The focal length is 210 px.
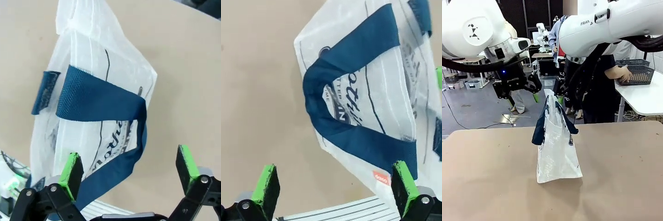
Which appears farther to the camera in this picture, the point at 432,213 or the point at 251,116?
the point at 251,116

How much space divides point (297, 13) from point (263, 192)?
397 millimetres

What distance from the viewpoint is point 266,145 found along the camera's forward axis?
43.3cm

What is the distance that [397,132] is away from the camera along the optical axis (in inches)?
7.43

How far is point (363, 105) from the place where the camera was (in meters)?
0.225

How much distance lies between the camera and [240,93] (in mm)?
412

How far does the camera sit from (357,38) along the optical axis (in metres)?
0.193

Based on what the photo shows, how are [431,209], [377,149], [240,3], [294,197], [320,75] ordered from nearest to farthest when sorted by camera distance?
[431,209] < [377,149] < [320,75] < [240,3] < [294,197]

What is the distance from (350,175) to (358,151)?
24.5 centimetres

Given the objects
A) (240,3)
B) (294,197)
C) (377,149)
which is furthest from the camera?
(294,197)

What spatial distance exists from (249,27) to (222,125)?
21.6cm

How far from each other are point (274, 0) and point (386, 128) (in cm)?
36.5

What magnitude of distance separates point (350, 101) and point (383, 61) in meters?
0.086

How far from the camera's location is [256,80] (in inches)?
16.31

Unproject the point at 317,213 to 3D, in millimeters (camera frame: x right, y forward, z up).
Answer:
(-44, 605, -320)

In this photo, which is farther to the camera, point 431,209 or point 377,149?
point 377,149

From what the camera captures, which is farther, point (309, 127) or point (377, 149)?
point (309, 127)

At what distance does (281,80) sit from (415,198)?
14.66 inches

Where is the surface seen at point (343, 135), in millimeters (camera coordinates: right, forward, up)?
(16, 269, -32)

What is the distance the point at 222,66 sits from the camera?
1.308ft

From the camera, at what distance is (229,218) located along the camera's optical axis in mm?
89

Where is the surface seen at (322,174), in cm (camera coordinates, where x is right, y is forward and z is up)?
(-2.0, 46.0, -14.3)

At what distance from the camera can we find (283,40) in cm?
41.4
